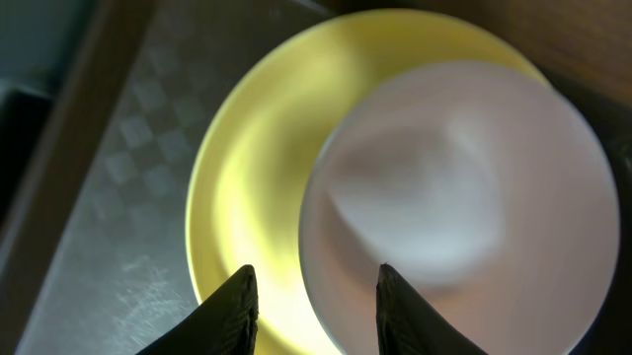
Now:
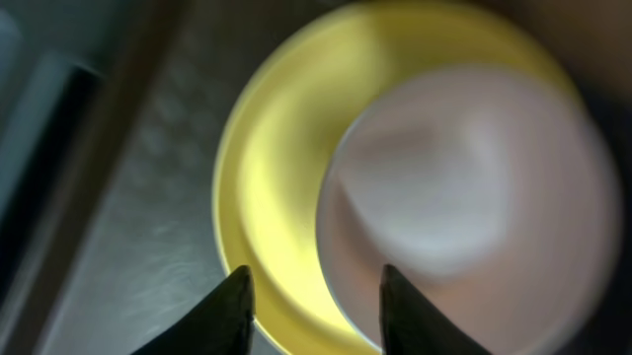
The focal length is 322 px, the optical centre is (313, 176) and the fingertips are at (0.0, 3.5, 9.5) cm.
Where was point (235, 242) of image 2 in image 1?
[207, 264]
